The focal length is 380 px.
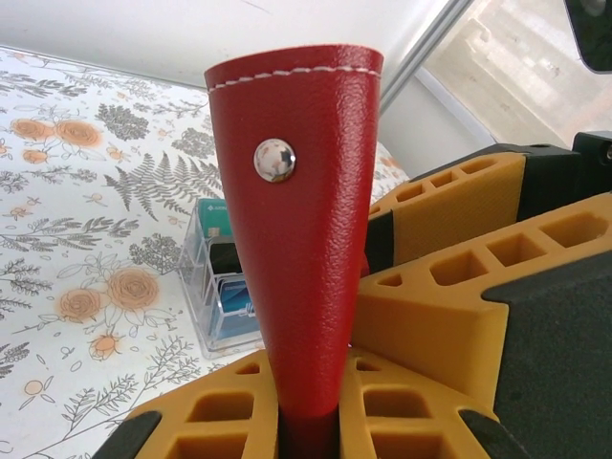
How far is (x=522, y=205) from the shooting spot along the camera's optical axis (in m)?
0.118

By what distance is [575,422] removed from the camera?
71mm

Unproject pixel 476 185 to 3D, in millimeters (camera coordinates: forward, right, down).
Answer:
(117, 54, -14)

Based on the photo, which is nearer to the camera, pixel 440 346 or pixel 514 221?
pixel 440 346

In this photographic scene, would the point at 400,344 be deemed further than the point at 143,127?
No

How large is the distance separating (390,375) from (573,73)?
0.807 metres

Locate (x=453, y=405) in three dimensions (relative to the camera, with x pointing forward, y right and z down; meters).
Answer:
(0.063, 0.026, 0.030)

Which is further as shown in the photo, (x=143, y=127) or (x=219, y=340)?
(x=143, y=127)

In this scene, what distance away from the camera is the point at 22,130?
360mm

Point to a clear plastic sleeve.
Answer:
[196, 273]

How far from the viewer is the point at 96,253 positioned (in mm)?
320

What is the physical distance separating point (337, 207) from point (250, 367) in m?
0.044

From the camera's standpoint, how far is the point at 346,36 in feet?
2.388

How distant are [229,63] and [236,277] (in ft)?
0.896

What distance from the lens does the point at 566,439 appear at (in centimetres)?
7.3

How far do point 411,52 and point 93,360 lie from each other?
83.1 cm

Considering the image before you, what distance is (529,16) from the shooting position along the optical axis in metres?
0.700

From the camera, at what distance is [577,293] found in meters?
0.062
